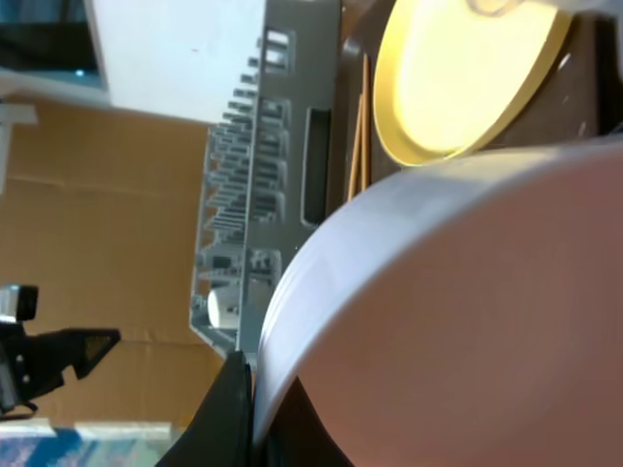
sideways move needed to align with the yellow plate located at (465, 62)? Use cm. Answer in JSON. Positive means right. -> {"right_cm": 14.8}
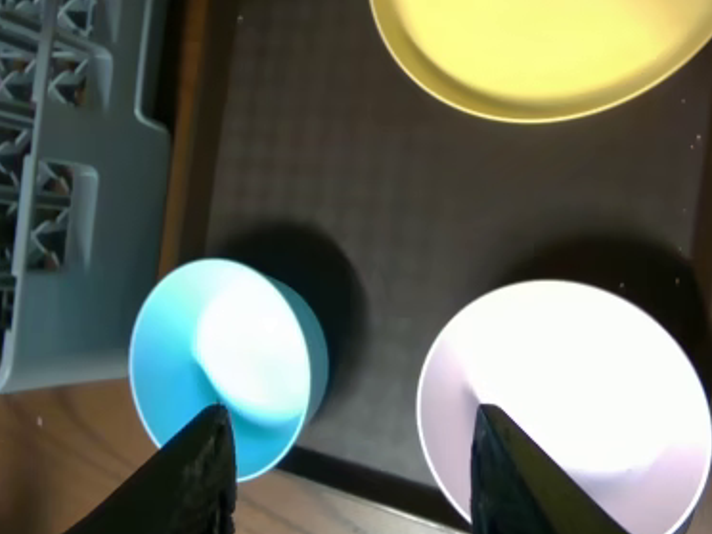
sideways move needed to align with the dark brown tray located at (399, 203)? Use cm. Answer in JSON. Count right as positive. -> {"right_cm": 2.8}
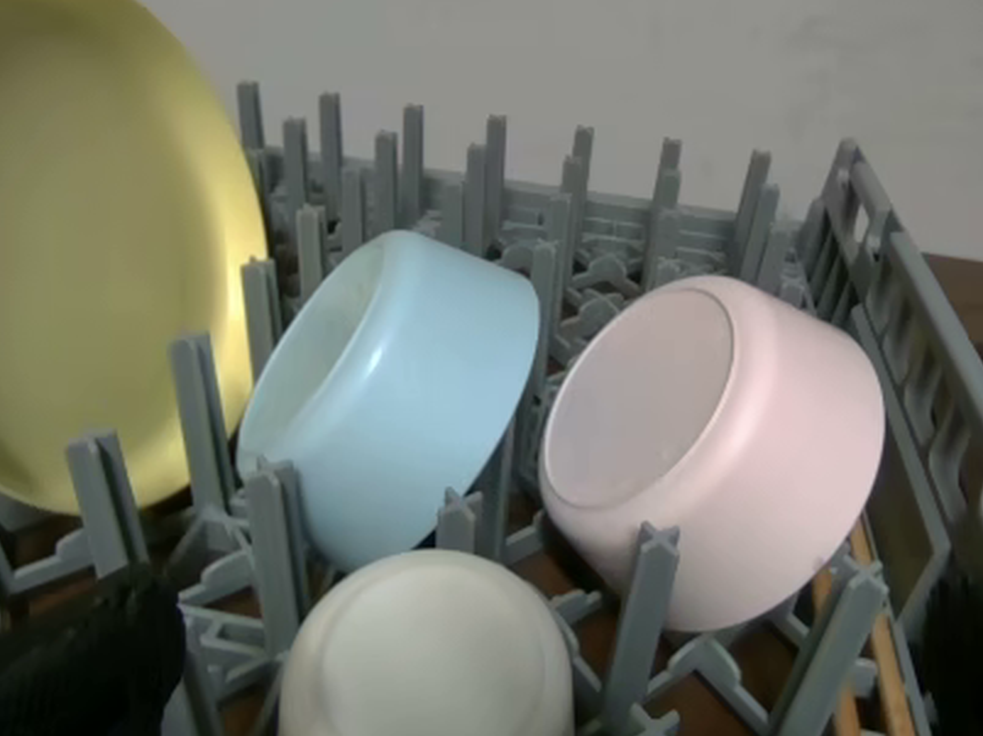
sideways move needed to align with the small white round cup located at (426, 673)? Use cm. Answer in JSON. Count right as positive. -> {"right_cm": -2.2}
